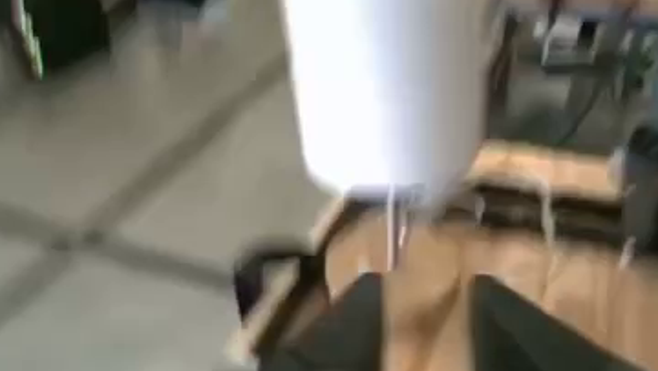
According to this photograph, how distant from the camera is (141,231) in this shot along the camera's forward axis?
7.180 ft

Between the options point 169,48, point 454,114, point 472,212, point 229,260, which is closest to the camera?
point 454,114

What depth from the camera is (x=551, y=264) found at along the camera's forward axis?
63.4 cm

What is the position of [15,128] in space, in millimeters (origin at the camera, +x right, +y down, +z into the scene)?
(-1479, -265, 2932)

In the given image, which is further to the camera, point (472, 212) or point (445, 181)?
point (472, 212)

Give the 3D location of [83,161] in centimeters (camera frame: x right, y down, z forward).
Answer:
(-104.8, -9.8, 263.0)

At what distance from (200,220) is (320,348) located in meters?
2.19

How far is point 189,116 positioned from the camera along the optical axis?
294.2cm

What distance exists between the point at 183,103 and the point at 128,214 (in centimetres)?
94.7

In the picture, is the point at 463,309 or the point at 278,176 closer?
the point at 463,309

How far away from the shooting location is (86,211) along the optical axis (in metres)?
2.32

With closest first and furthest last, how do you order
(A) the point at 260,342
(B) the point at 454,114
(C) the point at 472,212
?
1. (B) the point at 454,114
2. (A) the point at 260,342
3. (C) the point at 472,212

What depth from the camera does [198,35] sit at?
12.652ft

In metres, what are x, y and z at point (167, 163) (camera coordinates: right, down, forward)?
(-0.678, -0.090, 2.569)

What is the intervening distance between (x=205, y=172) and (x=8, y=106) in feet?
4.33

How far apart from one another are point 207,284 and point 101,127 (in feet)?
4.38

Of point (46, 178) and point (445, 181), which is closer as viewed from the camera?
point (445, 181)

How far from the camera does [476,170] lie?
772 mm

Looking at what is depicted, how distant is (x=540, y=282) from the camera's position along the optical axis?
2.005 ft

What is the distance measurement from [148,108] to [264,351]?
8.715 ft

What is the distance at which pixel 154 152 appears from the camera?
2.67 meters

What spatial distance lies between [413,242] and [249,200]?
170.9cm

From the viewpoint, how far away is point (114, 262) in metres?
2.05
